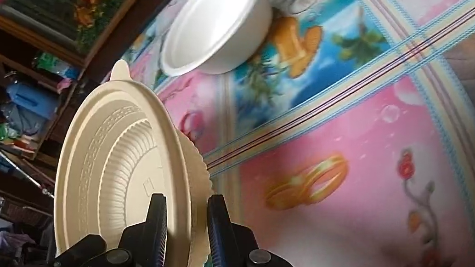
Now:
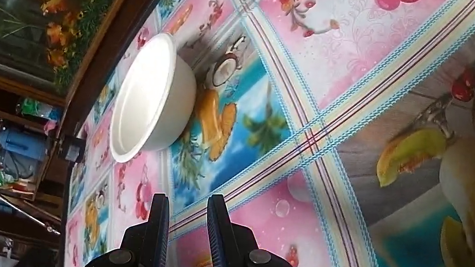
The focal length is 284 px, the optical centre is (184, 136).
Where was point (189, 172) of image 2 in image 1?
[261, 92]
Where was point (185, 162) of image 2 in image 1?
[255, 84]
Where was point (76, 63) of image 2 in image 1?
[103, 24]
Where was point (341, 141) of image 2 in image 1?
[445, 50]
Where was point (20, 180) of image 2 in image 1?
[24, 136]
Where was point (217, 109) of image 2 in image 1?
[297, 32]
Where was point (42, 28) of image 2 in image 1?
out of view
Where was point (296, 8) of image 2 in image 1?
out of view
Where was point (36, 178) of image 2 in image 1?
[40, 136]
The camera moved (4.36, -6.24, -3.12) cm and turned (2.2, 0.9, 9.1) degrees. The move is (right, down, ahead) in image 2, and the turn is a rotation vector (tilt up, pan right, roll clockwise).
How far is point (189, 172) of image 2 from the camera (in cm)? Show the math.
Match in image 1: (261, 92)
Lens distortion: small
Corrected for the turn = (261, 92) rotated by (-2.2, -0.9, -9.1) degrees = (249, 92)
Shift in y = 92 - 172 = -80 px
Pixels from centre = 92 - 136 = -44 px
Depth = (focal length * move down - pixels from centre * move ahead) / shift = (284 * (-6.24) - (-44) * (-3.12)) / (-80) = (-1772.16 - 137.28) / (-80) = -1909.44 / (-80) = 23.9 cm
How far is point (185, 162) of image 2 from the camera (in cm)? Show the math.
Match in image 1: (255, 84)
Lens distortion: small
Corrected for the turn = (255, 84) rotated by (-2.2, -0.9, -9.1) degrees = (242, 85)
Shift in y = 85 - 162 = -77 px
Pixels from centre = 85 - 136 = -51 px
Depth = (focal length * move down - pixels from centre * move ahead) / shift = (284 * (-6.24) - (-51) * (-3.12)) / (-77) = (-1772.16 - 159.12) / (-77) = -1931.28 / (-77) = 25.1 cm
